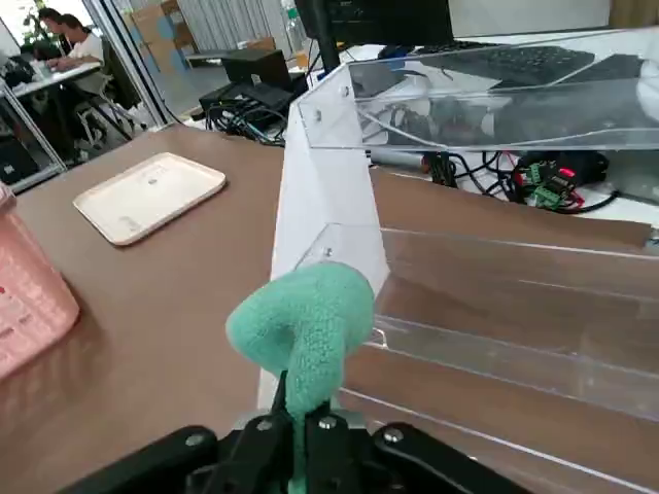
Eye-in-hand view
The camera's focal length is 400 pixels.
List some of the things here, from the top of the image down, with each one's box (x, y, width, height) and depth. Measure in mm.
black keyboard: [417, 41, 178, 44]; 225 mm
black box: [220, 48, 71, 43]; 993 mm
white tray: [73, 152, 154, 94]; 735 mm
pink plastic basket: [0, 184, 79, 195]; 448 mm

